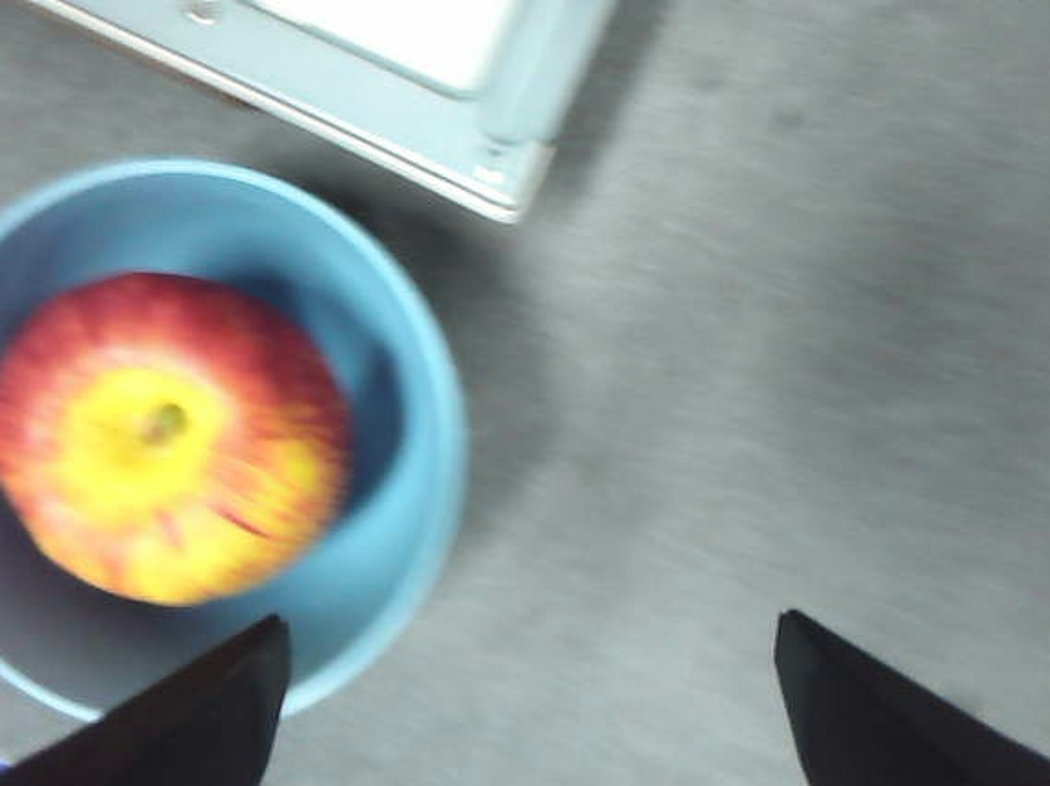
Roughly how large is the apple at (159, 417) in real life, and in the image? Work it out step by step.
Physical size: about 7.0 cm
Opposite edges: (78, 288), (260, 579)
Size in pixels = sqrt((260 - 78)^2 + (579 - 288)^2) = 343 px
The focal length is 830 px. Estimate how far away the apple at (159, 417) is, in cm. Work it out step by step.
Distance = focal length * physical size / size in pixels = 830 * 7.0 / 343 = 16.9 cm
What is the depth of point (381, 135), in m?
0.190
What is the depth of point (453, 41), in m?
0.193
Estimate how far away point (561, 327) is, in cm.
23.0
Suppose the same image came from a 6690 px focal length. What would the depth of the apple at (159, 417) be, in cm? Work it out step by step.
Distance = focal length * physical size / size in pixels = 6690 * 7.0 / 343 = 136.5 cm
